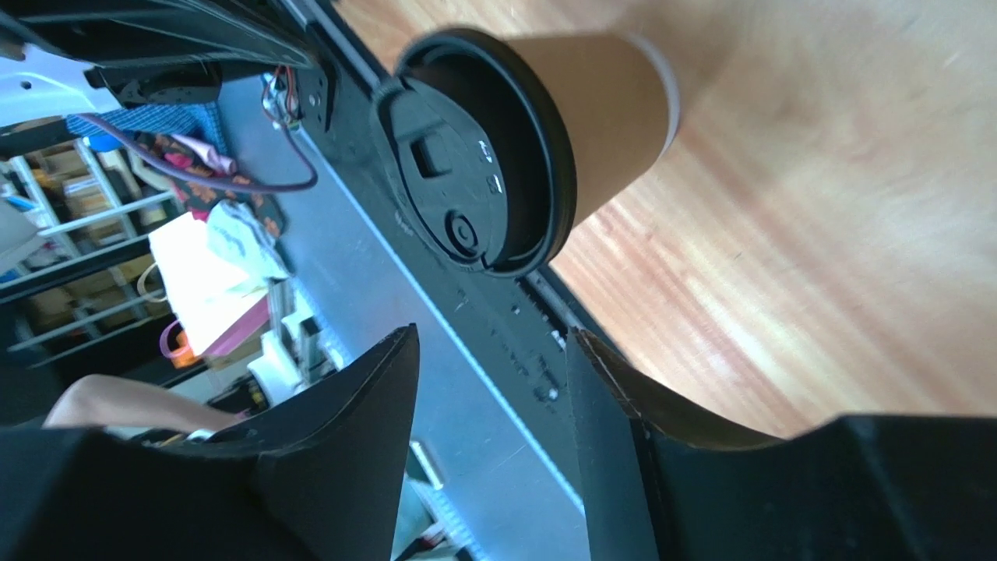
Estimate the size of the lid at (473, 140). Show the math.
True size ≈ 8.3 cm
Edges: (441, 32), (514, 276)
Size in the image = √((514 - 441)² + (276 - 32)²) = 255 px
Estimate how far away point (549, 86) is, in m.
0.15
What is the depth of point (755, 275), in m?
0.21
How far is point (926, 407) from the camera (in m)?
0.19
